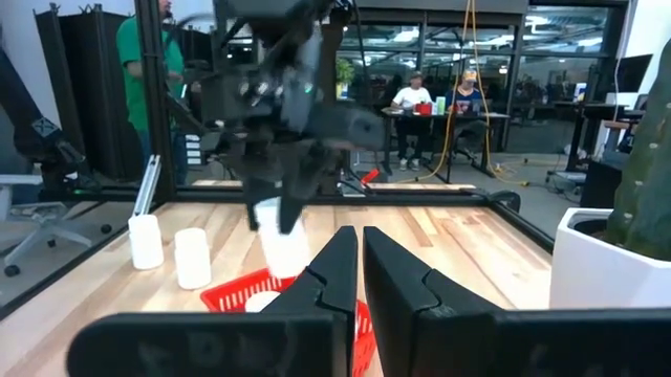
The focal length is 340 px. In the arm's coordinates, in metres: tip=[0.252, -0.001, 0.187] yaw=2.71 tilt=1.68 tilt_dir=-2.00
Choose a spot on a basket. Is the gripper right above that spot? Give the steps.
Basket: at (224, 297)
Spot straight below the gripper: below the image
Offset right in the image ≈ -0.122 m
Offset up in the image ≈ 0.205 m
Image right, in the arm's axes = (cos(yaw), sin(yaw)) = (cos(2.71), sin(2.71)) = (-0.908, 0.418)
Image up, in the arm's axes = (-sin(yaw), cos(yaw)) = (-0.418, -0.908)
Move = offset right · image right + offset up · image up = -0.122 · (-0.908, 0.418) + 0.205 · (-0.418, -0.908) = (0.025, -0.237) m
Target = tip + move = (0.252, -0.001) + (0.025, -0.237) = (0.277, -0.238) m
Length of the move = √(0.025² + (-0.237)²) = 0.238 m
Lined up (within 0.02 m)? 0.238 ≥ 0.02, so no
